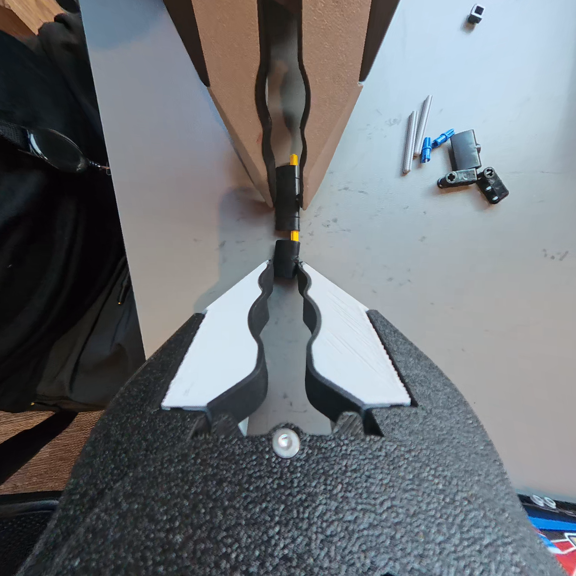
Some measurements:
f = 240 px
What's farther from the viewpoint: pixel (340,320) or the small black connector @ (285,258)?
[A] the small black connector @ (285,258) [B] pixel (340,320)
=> A
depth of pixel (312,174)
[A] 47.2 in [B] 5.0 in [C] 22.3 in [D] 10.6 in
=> B
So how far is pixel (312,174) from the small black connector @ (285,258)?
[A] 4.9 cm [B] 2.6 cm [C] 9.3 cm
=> A
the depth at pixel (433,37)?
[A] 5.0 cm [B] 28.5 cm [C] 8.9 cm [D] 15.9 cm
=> D
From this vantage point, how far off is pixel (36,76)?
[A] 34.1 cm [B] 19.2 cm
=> B
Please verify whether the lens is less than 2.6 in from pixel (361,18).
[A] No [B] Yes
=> A
